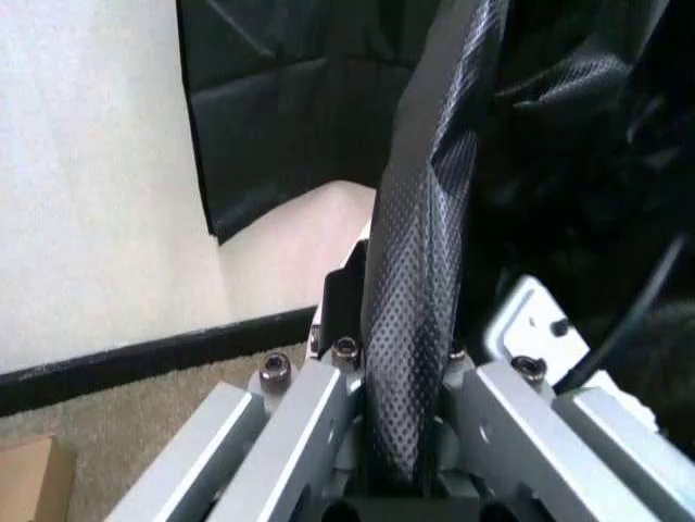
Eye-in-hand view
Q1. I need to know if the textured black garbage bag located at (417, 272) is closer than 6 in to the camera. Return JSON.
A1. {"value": true}

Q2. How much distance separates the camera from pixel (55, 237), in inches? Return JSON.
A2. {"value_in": 14}

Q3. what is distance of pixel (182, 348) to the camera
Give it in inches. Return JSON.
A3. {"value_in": 19}

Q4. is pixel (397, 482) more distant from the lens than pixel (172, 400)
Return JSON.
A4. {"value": false}

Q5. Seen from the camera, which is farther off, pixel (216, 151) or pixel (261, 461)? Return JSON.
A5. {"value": "pixel (216, 151)"}

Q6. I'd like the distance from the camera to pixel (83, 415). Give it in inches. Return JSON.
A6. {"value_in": 18}

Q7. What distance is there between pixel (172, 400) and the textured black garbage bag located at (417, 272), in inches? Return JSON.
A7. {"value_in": 19}

